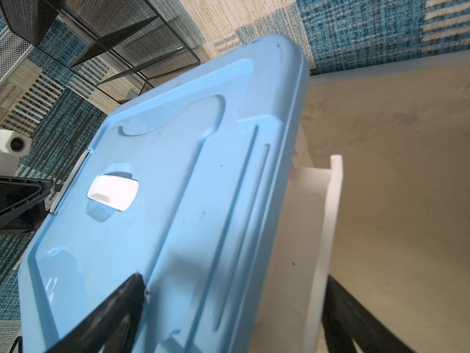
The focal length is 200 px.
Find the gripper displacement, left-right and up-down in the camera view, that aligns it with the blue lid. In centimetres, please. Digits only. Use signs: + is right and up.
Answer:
[-1.7, +4.8]
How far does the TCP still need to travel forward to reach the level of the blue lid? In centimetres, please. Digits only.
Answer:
6.3
